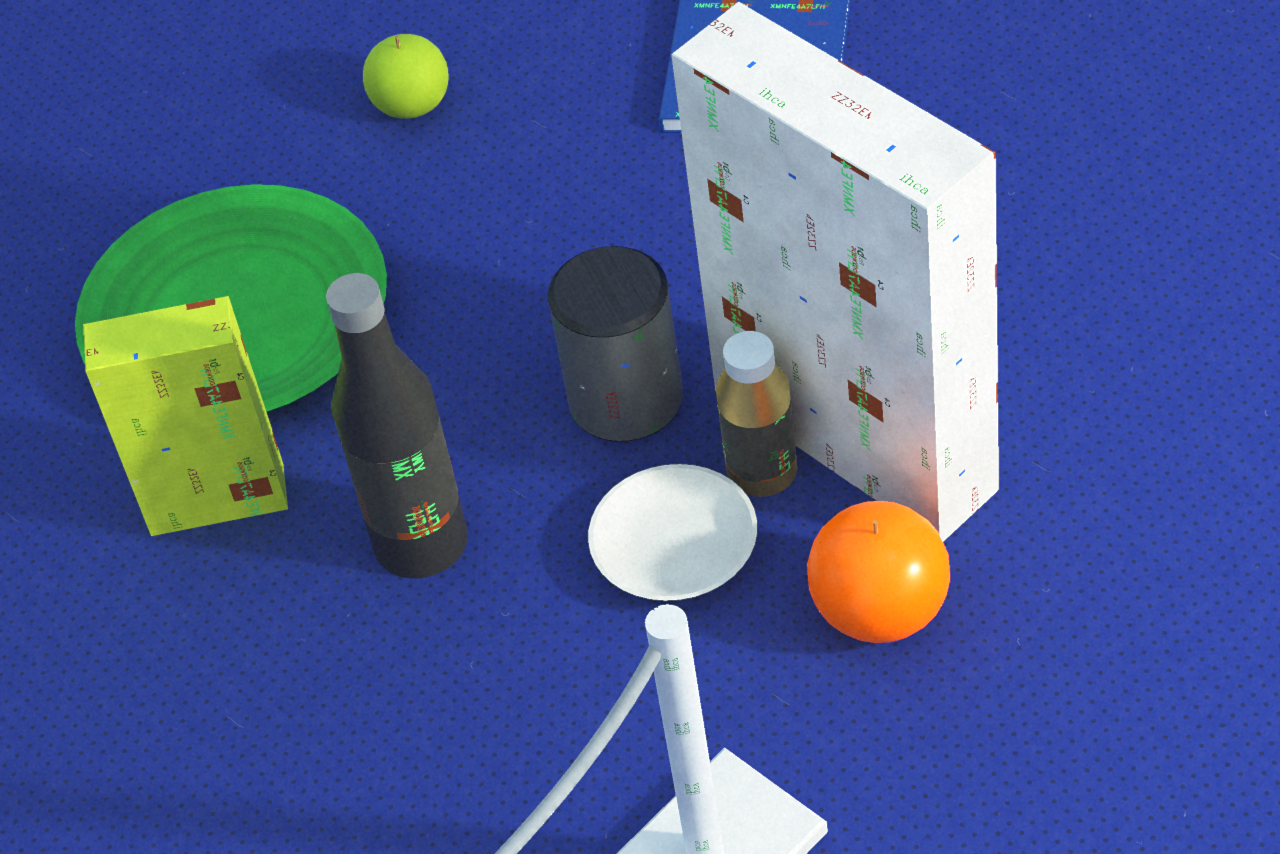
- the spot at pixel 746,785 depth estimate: 5.3 feet
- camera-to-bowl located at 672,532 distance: 5.7 feet
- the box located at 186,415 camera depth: 5.6 feet
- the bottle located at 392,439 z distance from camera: 5.4 feet
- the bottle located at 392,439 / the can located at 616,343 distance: 0.5 feet
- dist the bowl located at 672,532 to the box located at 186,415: 1.0 feet
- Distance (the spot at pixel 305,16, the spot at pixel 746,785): 2.5 feet
